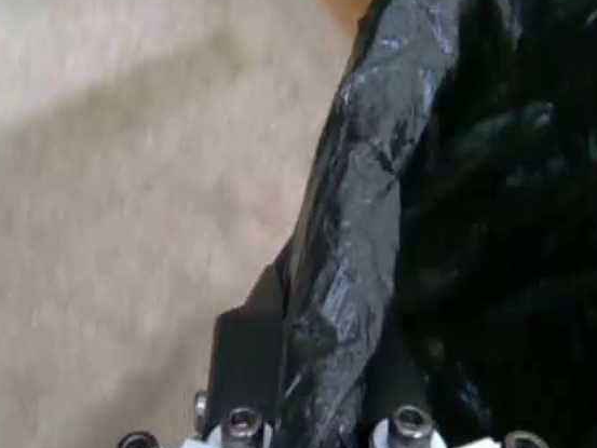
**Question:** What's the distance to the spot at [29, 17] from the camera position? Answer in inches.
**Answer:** 17.2

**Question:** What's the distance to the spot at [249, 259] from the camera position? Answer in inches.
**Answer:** 18.9

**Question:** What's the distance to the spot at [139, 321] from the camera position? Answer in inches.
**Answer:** 15.1

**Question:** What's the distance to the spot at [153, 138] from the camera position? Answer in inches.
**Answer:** 18.4

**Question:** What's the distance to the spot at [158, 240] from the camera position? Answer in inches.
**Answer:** 16.7

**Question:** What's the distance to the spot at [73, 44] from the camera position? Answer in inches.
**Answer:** 17.8

